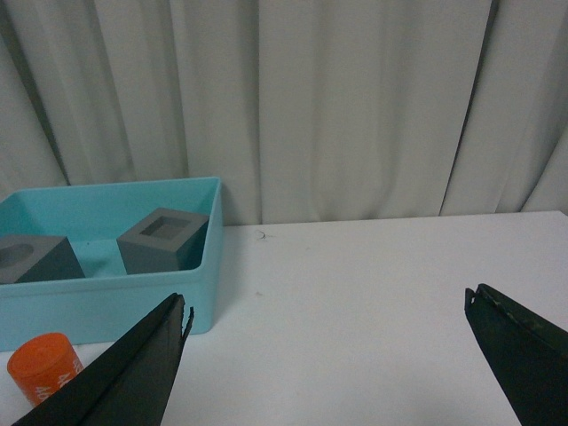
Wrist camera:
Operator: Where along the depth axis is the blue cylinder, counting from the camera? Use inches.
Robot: Not in this picture
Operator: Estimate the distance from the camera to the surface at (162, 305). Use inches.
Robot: 3.6
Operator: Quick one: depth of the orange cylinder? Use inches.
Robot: 11.3
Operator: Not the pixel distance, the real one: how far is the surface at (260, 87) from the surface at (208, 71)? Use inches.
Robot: 2.9
